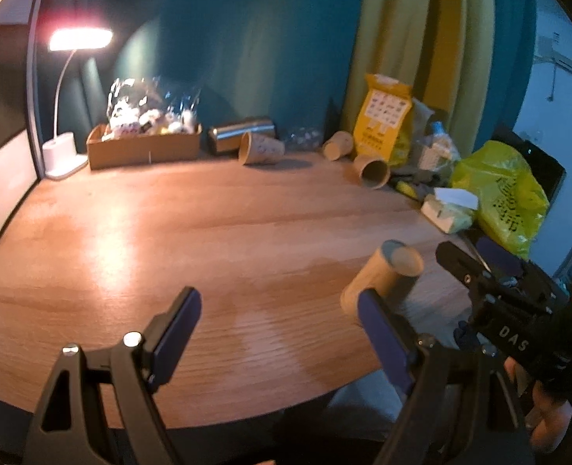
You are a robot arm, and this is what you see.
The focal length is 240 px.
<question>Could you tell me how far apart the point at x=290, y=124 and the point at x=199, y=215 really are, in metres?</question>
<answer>Approx. 0.421 m.</answer>
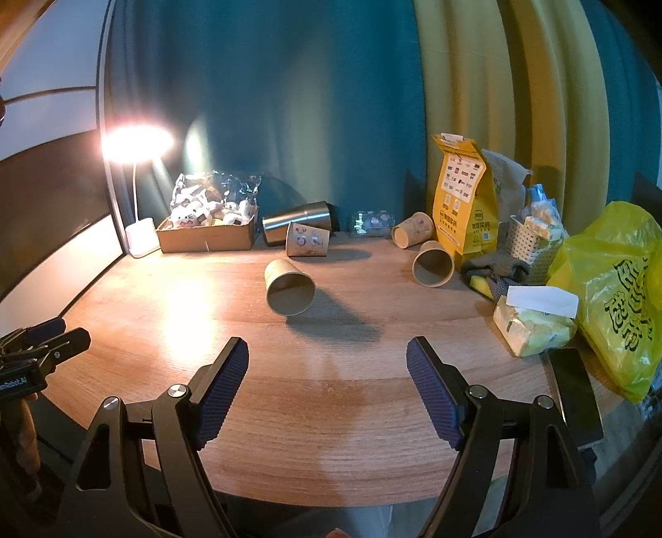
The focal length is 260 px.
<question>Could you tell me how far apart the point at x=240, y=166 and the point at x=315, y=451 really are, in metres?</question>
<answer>Approx. 0.617 m.</answer>
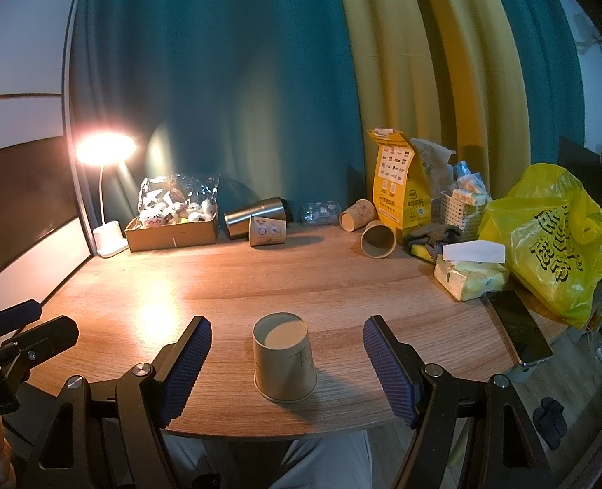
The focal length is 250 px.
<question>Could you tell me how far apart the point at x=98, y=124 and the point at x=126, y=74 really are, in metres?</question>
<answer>Approx. 0.160 m.</answer>
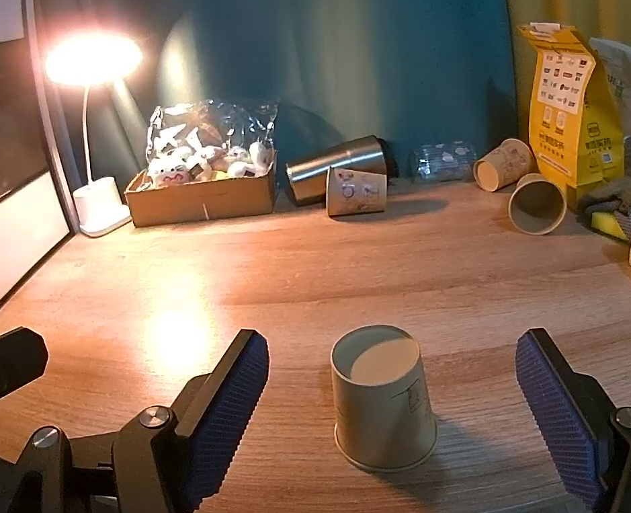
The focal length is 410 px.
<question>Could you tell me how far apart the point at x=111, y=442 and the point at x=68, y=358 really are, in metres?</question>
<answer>Approx. 0.396 m.</answer>
